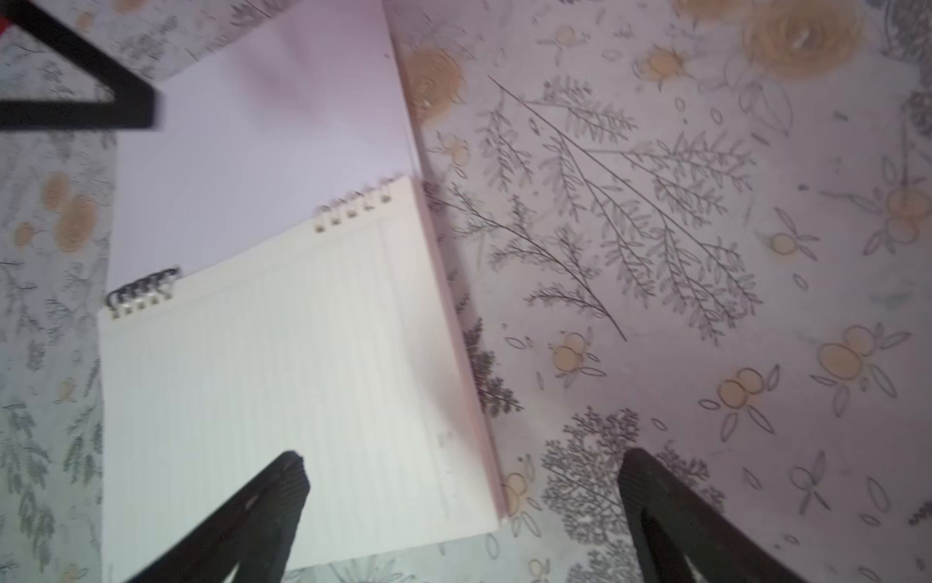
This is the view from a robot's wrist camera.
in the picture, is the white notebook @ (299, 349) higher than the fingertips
Yes.

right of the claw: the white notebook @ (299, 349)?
No.

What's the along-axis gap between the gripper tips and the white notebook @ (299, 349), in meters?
0.076 m.

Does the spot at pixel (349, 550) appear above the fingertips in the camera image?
No.

